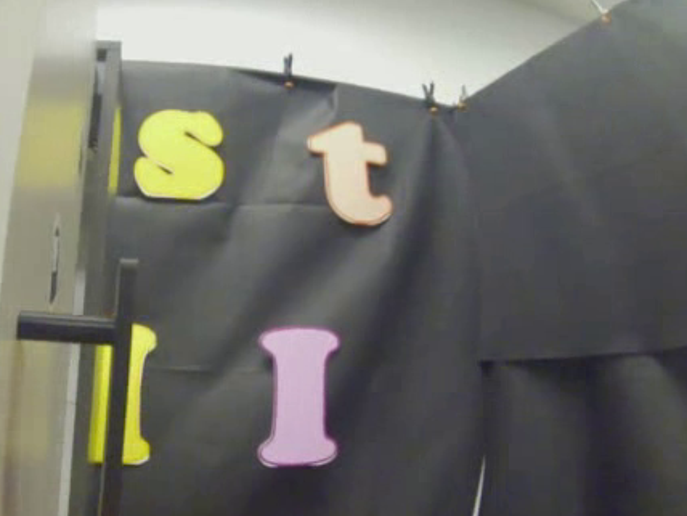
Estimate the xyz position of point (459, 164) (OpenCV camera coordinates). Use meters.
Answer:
(0.279, -0.236, 1.148)

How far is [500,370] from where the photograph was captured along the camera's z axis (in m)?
0.923

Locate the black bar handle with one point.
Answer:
(117, 442)

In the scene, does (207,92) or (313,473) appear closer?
(313,473)

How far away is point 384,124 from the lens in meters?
1.159

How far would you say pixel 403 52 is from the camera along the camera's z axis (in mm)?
1287

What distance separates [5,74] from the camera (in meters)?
0.116

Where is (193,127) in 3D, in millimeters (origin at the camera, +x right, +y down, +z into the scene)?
(-288, -311, 1017)

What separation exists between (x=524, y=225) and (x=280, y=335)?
1.723ft

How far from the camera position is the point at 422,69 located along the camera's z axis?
4.192 ft

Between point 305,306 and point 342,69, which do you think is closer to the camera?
point 305,306

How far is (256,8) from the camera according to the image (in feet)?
4.053

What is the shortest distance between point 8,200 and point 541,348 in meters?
0.885

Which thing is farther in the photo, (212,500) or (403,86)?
(403,86)

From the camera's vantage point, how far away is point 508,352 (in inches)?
36.05

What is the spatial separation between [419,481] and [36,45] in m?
0.937

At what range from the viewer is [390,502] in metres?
0.841

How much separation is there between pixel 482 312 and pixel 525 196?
0.263 meters
